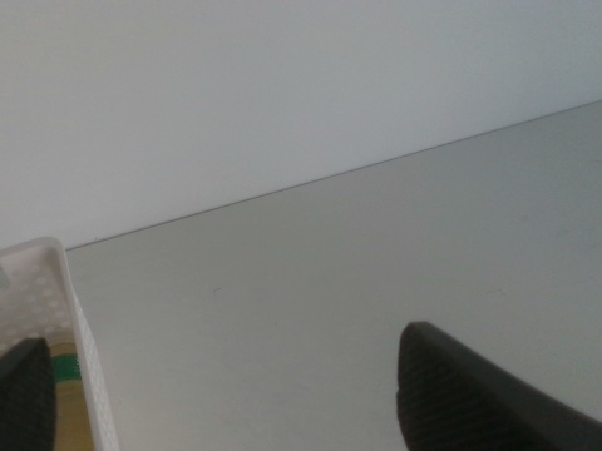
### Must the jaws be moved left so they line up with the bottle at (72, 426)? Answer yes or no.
Yes.

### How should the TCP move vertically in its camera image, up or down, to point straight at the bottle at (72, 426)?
Down.

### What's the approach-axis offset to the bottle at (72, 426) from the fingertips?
10.7 inches.

